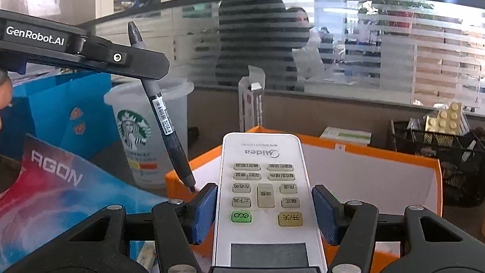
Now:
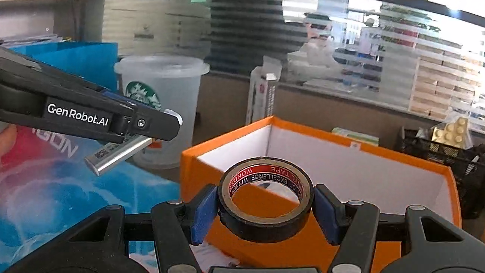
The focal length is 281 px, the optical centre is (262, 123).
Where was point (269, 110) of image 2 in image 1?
[258, 118]
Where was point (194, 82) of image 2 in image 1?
[180, 103]
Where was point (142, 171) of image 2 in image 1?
[142, 192]
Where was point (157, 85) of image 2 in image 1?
[144, 111]
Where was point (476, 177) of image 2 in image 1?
[475, 163]
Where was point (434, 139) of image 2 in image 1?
[427, 128]
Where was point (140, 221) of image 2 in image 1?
on the gripper
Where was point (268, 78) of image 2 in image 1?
[253, 87]
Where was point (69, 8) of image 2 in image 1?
hidden
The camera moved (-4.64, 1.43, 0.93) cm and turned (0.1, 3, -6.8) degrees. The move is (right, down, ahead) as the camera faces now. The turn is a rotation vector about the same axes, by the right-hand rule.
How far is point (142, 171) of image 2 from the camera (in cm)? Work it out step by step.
Same point in image 1: (142, 192)
Lens distortion: too large to triangulate
Depth: about 42.6 cm
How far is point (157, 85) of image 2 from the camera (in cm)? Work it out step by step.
Same point in image 1: (144, 111)
Lens distortion: too large to triangulate
Depth: about 39.1 cm
